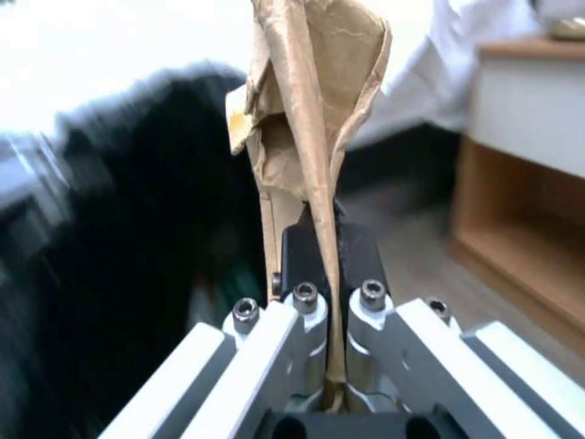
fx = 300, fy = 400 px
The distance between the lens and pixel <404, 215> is 1.011 m.
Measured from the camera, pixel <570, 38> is 0.535 m away.
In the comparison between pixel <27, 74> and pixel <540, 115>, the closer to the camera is pixel <27, 74>.
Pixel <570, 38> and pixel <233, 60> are 0.608 m apart.
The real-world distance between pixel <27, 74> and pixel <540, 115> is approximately 0.867 m.
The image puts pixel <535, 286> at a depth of 0.654 m.
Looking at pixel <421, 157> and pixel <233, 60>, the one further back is pixel <421, 157>.
